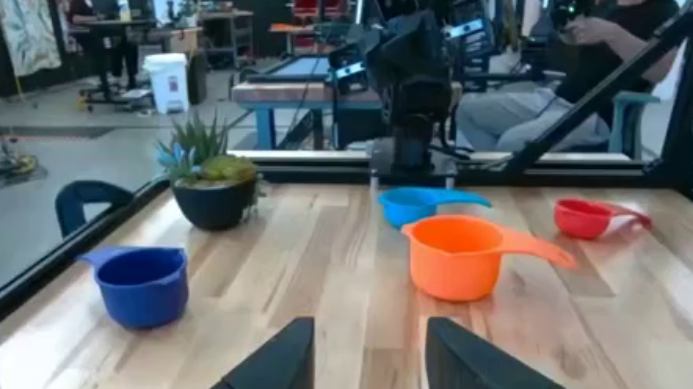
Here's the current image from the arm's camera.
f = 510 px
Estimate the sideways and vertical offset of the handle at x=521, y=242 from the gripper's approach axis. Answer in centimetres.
Right 15.2 centimetres; down 8.4 centimetres
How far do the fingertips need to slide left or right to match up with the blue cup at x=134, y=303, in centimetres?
Left 17.1 centimetres
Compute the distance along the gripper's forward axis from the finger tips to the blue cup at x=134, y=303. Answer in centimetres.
Roughly 27.5 centimetres
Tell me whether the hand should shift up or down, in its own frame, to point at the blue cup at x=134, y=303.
Down
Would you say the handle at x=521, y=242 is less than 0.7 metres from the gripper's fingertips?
Yes
